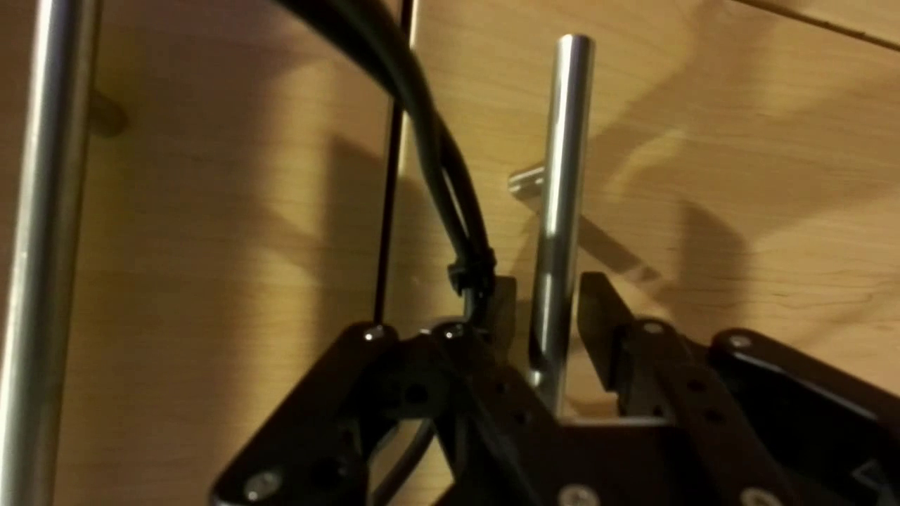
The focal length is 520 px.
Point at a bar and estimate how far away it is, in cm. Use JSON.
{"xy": [573, 69], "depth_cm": 15.1}
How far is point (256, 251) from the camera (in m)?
0.152
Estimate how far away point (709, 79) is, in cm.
22.3
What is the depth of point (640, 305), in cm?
20.8
